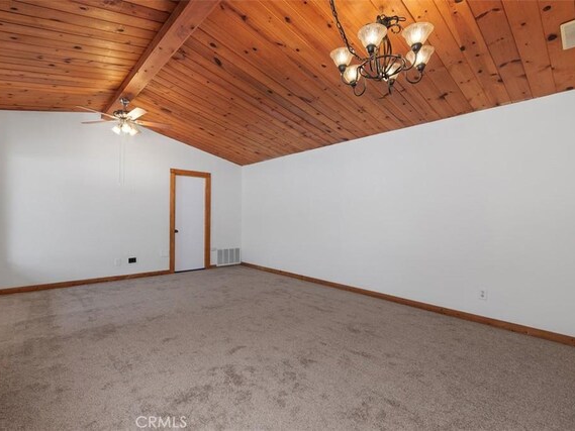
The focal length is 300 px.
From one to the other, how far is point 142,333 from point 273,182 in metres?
4.04

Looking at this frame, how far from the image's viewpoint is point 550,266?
3.09 m

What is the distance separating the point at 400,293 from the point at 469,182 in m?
1.72

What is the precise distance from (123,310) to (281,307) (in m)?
1.99

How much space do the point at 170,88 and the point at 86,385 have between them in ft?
11.2

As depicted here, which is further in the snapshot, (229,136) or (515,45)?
(229,136)

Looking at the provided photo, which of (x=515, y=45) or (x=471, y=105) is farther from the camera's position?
(x=471, y=105)

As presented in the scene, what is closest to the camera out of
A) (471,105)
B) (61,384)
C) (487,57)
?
(61,384)

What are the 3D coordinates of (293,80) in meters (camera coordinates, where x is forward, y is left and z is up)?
(3.30, -0.06, 1.49)

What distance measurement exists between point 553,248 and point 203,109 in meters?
4.58

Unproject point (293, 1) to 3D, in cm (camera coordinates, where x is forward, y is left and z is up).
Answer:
(229, -4, 163)

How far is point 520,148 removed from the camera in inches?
129

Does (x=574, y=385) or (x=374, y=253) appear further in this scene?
(x=374, y=253)

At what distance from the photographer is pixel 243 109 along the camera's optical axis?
167 inches

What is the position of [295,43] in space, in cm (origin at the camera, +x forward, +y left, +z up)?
(272, -7, 155)

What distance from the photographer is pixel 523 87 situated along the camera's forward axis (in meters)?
3.01

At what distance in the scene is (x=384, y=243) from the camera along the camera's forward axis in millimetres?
4458

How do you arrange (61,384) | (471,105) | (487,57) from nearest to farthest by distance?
(61,384), (487,57), (471,105)

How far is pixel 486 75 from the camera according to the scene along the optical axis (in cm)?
286

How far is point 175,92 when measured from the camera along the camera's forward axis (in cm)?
403

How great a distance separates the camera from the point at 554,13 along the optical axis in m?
2.10

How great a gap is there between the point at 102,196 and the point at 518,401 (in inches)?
236

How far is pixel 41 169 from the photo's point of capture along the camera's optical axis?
469 cm
